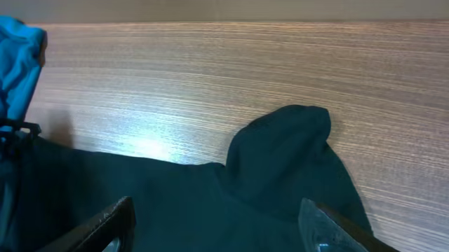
Q1. What's the remaining forward stroke to the dark green knit garment @ x=214, y=206? Reply in plain English.
A1. Approximately 13.0 centimeters.

Q2. How far sideways must you move the gripper to be aligned with the dark green knit garment @ x=214, y=206? Reply in plain English.
A2. 1.0 centimeters to the left to line up with the dark green knit garment @ x=214, y=206.

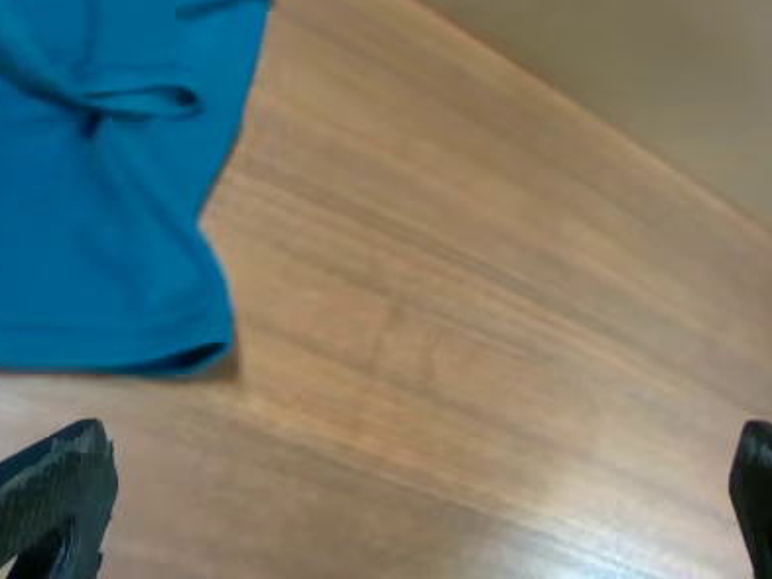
Q3. What's the remaining forward stroke to the cloth @ x=36, y=0? Reply in plain English.
A3. Approximately 29.0 centimeters.

Q4. How far sideways must you move the gripper to be aligned with the cloth @ x=36, y=0? Reply in plain English.
A4. 21.2 centimeters to the left to line up with the cloth @ x=36, y=0.

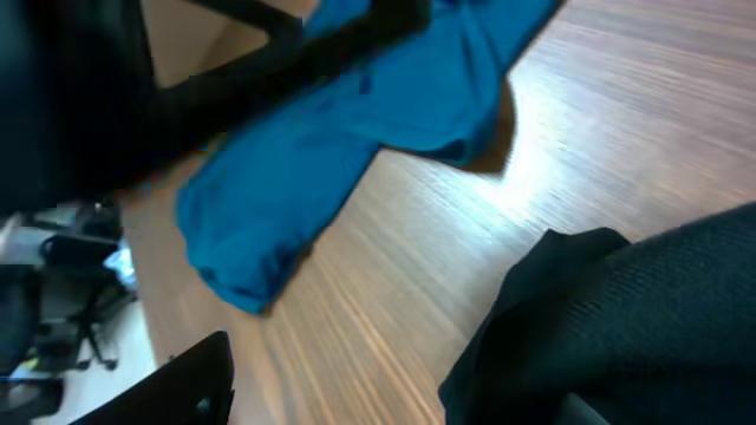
Q5. What's the remaining forward stroke to the cloth @ x=414, y=102? Reply in plain English.
A5. Approximately 26.9 centimeters.

Q6. How far sideways must you move the gripper to be aligned with the cloth @ x=414, y=102? Reply in plain English.
A6. 3.3 centimeters to the right to line up with the cloth @ x=414, y=102.

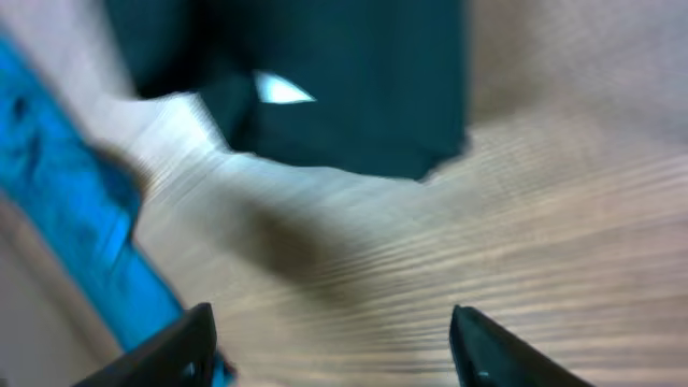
Q7. What's the remaining forward stroke to the cloth @ x=72, y=191? Reply in plain English.
A7. Approximately 30.0 centimeters.

Q8. How far sideways must you move the gripper to be aligned with the black garment @ x=371, y=53? Reply in plain English.
A8. 1.6 centimeters to the right to line up with the black garment @ x=371, y=53.

